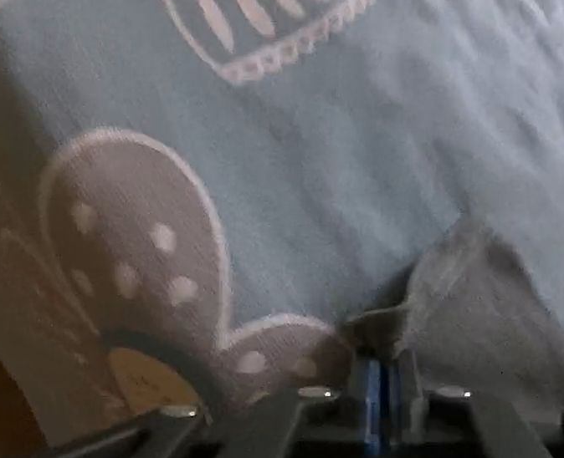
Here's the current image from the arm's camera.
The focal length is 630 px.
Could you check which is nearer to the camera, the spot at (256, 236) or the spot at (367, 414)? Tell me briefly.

The spot at (367, 414) is closer.

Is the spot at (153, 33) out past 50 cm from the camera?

Nope

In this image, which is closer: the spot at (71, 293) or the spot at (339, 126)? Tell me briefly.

The spot at (71, 293) is closest.

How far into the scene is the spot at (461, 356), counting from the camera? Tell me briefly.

Looks like 19.9 cm.

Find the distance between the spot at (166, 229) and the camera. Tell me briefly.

18.0 cm or so.

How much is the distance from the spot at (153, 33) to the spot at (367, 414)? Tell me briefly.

Estimated: 15.1 cm.

